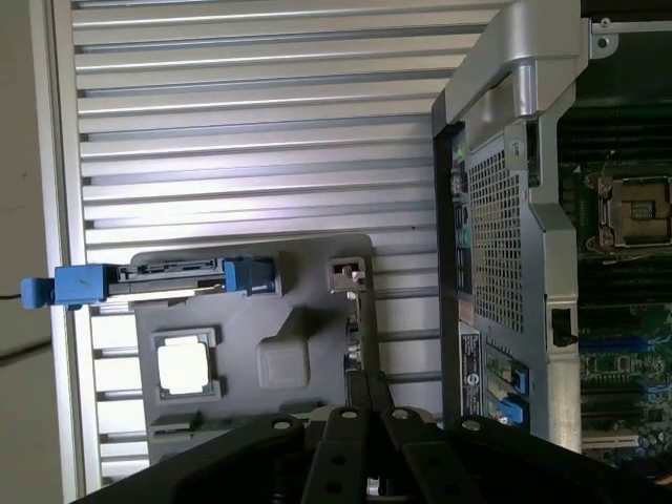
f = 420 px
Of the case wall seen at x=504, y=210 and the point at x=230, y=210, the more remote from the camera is the point at x=230, y=210.
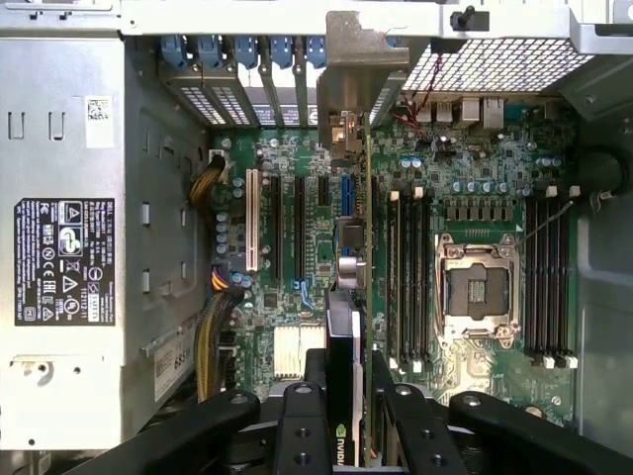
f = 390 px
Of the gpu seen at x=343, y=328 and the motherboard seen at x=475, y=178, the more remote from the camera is the motherboard.
